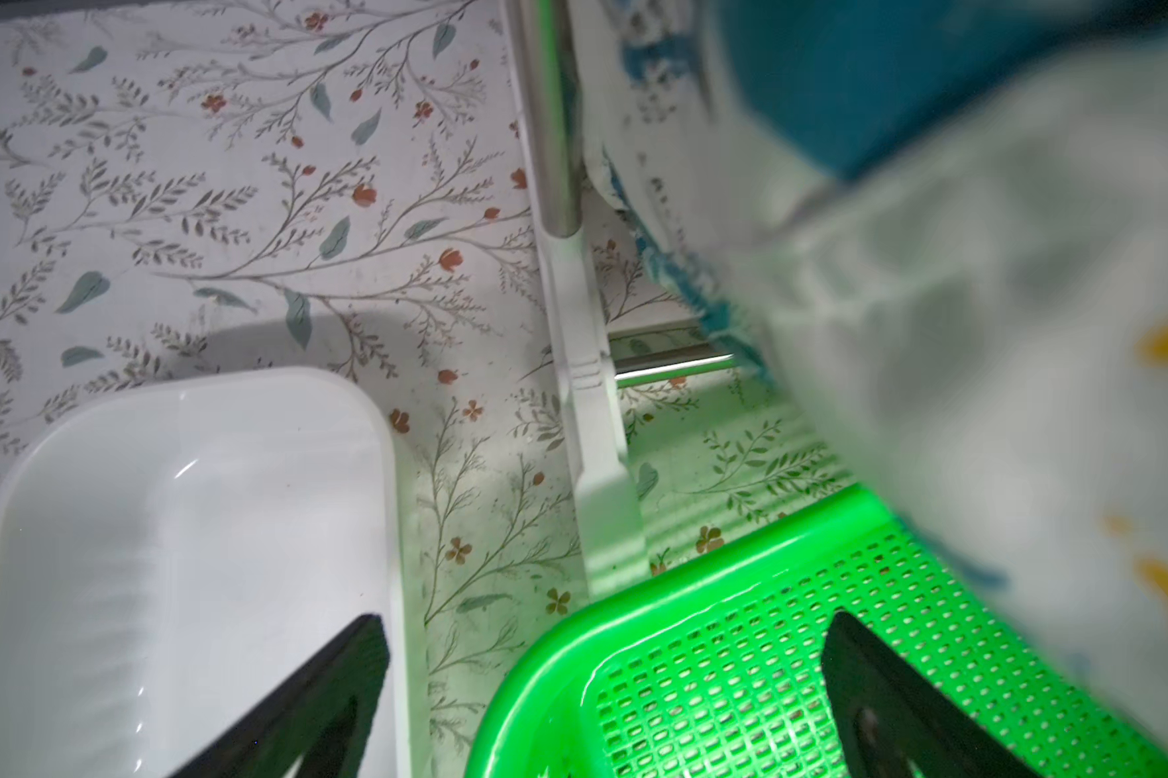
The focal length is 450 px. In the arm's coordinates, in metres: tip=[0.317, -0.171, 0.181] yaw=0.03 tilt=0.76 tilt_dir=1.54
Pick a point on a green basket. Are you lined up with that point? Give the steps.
Green basket: pixel (676, 683)
Going straight down, the gripper lands at: (584, 566)
Error right in the picture ≈ 0.048 m
Error up in the picture ≈ -0.054 m
Picture right, in the arm's axes = (cos(yaw), sin(yaw)) = (cos(0.03), sin(0.03)) = (1.000, 0.030)
Picture up, in the arm's axes = (-sin(yaw), cos(yaw)) = (-0.030, 1.000)
Move = error right * picture right + error up * picture up = 0.048 * (1.000, 0.030) + (-0.054) * (-0.030, 1.000) = (0.050, -0.053) m
New position = tip + move = (0.317, -0.171) + (0.050, -0.053) = (0.367, -0.224) m
Distance to move = sqrt(0.050^2 + (-0.053)^2) = 0.073 m
Lined up (within 0.02 m)? 0.073 >= 0.02, so no
